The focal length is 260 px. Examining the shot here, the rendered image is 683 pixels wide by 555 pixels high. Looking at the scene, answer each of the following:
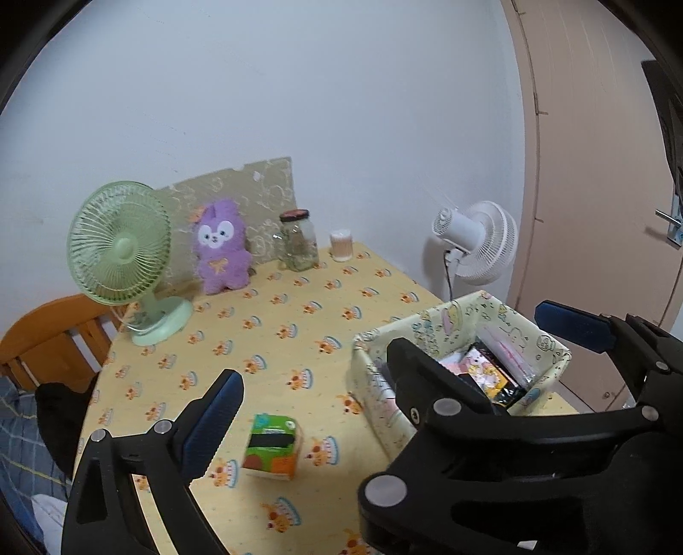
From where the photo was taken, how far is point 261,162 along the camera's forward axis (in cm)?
58.6

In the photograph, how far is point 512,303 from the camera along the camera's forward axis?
4.022 feet

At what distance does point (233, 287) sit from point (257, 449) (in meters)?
0.44

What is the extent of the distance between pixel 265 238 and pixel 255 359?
1.321ft

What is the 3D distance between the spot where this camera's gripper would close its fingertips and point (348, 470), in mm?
173

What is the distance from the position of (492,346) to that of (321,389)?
0.22 metres

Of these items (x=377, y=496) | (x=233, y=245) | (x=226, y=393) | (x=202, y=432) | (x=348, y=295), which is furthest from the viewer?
(x=233, y=245)

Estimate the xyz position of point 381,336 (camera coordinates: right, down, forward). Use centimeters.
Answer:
(3.8, 3.9, 26.6)

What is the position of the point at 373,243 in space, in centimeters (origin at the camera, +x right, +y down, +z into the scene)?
(9.3, -17.8, 82.8)

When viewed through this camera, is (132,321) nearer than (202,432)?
No

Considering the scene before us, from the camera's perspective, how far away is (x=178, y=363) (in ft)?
1.25

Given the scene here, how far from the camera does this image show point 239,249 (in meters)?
0.58

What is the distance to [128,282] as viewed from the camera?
1.105ft

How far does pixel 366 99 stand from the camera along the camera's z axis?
59.5 cm

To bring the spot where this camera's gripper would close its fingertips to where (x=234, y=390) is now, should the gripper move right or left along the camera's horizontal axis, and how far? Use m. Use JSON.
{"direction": "left", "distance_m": 0.047}

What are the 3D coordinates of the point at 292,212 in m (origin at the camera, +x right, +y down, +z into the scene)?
(-0.127, -0.211, 0.611)

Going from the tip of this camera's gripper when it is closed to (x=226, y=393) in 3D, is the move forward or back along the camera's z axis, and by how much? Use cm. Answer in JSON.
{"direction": "back", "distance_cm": 3.6}

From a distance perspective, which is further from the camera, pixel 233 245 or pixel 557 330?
pixel 233 245

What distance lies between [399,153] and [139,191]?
707 mm

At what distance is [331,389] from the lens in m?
0.33

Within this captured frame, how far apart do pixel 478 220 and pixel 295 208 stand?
0.57 m

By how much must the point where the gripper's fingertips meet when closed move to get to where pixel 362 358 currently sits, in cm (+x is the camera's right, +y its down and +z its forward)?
(1.6, 2.0, 10.5)

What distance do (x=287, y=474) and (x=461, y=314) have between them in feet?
0.88

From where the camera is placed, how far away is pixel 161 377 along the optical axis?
35.1 centimetres

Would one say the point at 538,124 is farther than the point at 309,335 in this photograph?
Yes

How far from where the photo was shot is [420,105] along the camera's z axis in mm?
656

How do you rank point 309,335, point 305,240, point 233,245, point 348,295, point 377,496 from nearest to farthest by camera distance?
point 377,496 → point 309,335 → point 348,295 → point 233,245 → point 305,240
